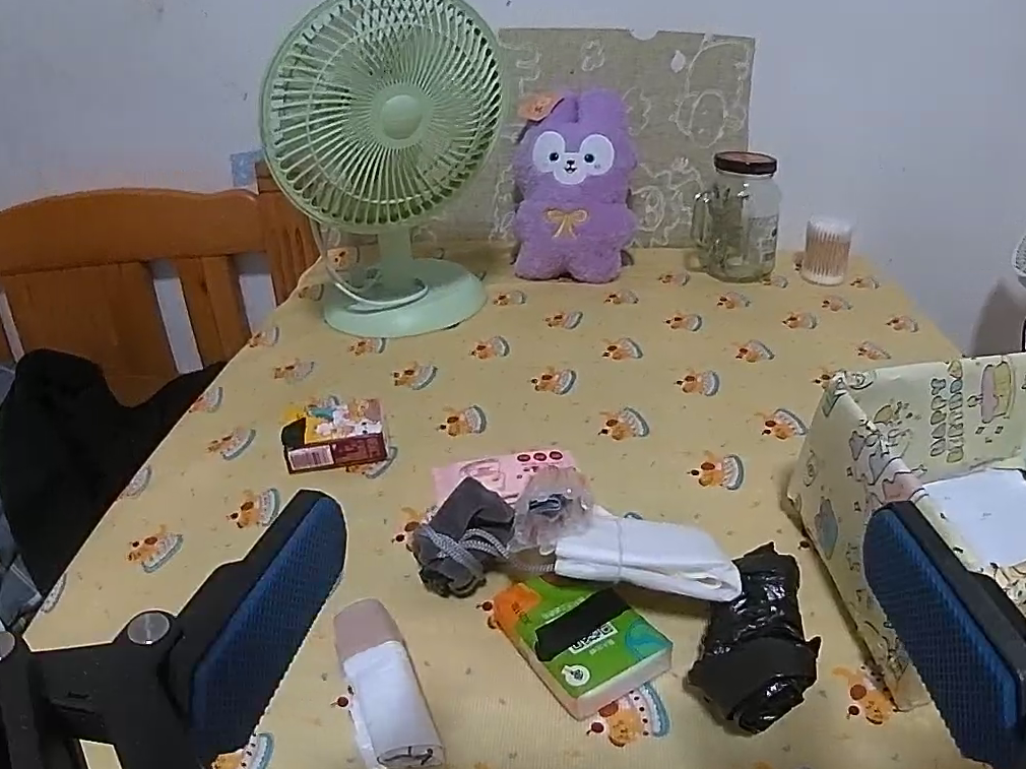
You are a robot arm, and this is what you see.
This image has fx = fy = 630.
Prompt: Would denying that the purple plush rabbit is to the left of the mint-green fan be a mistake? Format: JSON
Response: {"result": "no"}

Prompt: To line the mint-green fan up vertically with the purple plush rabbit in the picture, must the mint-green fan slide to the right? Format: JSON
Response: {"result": "yes"}

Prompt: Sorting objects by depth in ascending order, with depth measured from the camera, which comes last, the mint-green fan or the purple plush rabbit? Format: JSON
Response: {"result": "the purple plush rabbit"}

